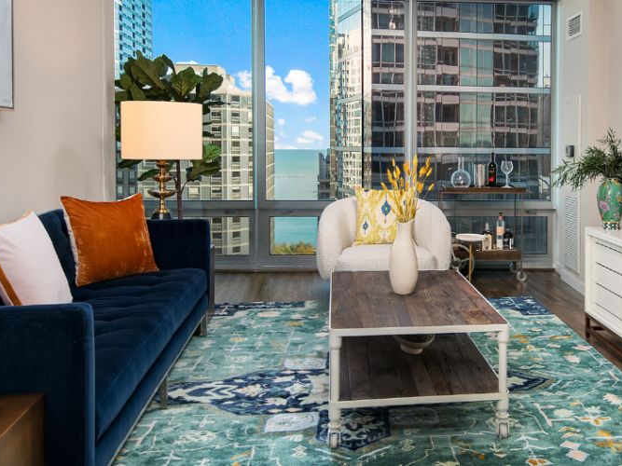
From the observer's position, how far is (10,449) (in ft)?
6.21

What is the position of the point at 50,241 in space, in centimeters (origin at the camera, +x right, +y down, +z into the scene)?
(-104, 4, 342)

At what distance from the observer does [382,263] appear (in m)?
5.01

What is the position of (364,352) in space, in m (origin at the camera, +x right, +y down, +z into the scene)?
(0.23, 0.51, 3.32)

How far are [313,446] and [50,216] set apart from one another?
6.05ft

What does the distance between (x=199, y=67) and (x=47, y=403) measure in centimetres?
517

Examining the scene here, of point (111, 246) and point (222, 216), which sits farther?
point (222, 216)

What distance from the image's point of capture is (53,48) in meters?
4.63

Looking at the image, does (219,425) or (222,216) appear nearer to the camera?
(219,425)

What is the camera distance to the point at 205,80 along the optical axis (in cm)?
568

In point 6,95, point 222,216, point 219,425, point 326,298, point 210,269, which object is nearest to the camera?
point 219,425

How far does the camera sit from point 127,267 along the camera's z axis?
405cm

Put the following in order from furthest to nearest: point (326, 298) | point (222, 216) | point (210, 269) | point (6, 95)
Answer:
1. point (222, 216)
2. point (326, 298)
3. point (210, 269)
4. point (6, 95)

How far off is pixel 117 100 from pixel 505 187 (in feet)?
10.1

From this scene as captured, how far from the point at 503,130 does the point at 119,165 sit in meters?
3.20

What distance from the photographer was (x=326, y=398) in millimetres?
3329

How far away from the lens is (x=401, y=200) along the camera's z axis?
391 cm

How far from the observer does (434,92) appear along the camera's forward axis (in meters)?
6.85

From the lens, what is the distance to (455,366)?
120 inches

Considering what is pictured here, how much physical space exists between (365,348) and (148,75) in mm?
2913

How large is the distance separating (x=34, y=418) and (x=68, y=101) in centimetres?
317

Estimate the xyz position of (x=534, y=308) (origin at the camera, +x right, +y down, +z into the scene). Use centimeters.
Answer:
(148, 50, 506)

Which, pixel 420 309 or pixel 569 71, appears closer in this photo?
pixel 420 309
